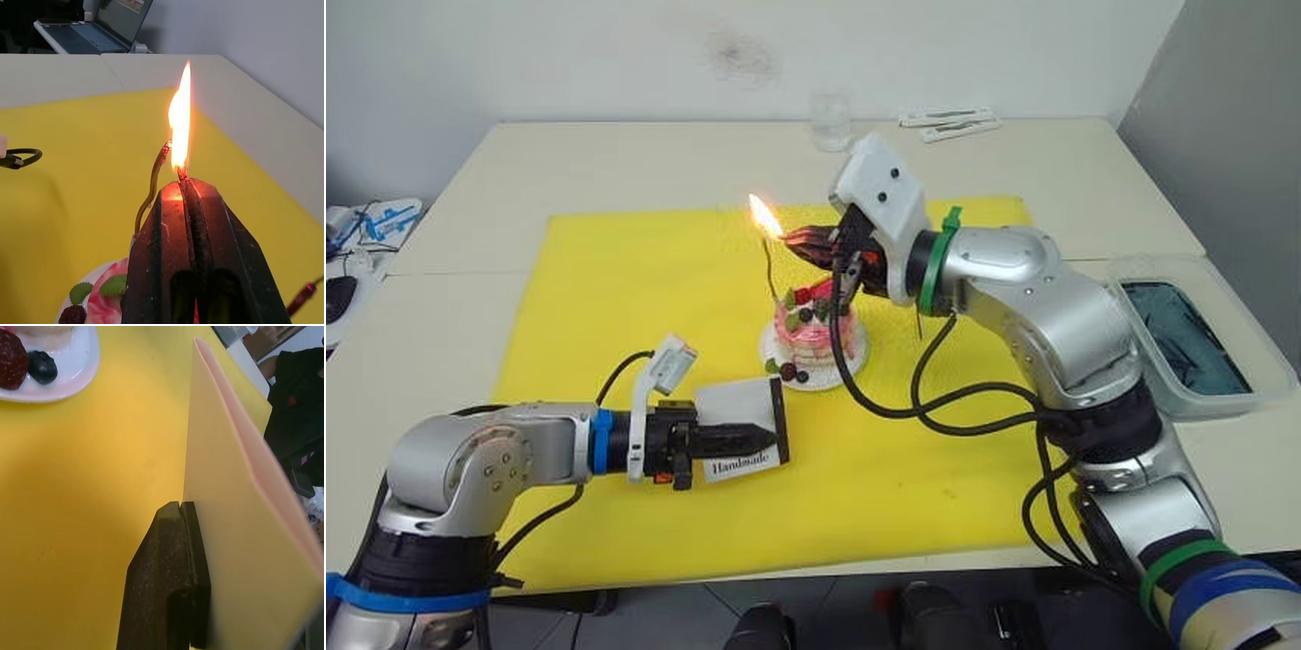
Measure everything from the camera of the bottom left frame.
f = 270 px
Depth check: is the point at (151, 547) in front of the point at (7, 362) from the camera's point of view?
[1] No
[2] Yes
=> 2
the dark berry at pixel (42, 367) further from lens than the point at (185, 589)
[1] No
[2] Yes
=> 2
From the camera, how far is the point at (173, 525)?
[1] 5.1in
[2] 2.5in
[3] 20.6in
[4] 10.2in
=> 2
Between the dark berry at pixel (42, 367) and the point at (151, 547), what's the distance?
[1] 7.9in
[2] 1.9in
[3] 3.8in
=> 3
